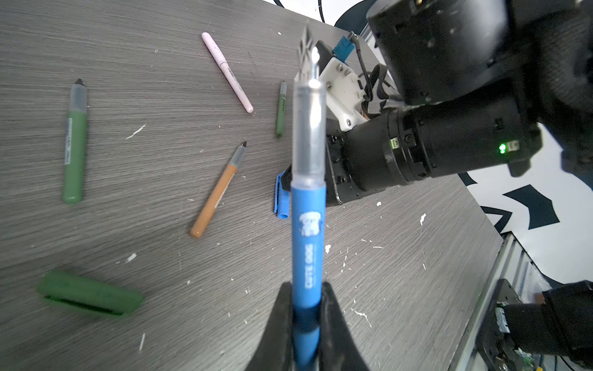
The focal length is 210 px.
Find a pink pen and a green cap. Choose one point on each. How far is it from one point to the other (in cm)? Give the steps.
Pink pen: pixel (228, 72), depth ≈ 30.2 cm
Green cap: pixel (89, 296), depth ≈ 13.8 cm
Offset across the image ≈ 22.1 cm
Depth offset = 30.2 - 13.8 = 16.4 cm
Total distance = √(offset across the image² + depth offset²) = √(22.1² + 16.4²) = 27.5 cm
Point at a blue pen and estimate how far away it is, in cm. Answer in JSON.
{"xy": [307, 224], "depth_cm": 6.3}
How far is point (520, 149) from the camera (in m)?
0.114
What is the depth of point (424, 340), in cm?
26.7
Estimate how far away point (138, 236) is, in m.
0.173
